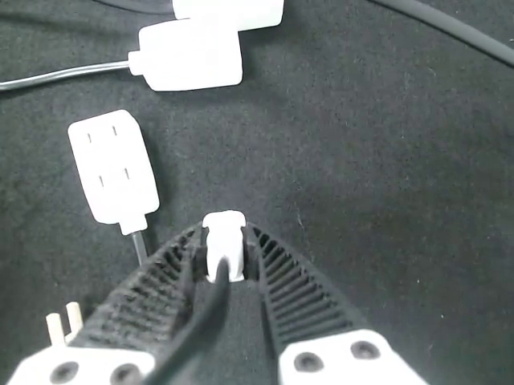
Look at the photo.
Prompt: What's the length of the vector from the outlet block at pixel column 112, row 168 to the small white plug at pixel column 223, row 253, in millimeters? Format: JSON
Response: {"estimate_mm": 75}

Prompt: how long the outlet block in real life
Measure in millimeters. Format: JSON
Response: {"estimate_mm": 56}

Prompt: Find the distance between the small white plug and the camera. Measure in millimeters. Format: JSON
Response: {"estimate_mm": 122}

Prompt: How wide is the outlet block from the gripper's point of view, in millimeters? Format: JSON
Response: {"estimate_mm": 31}

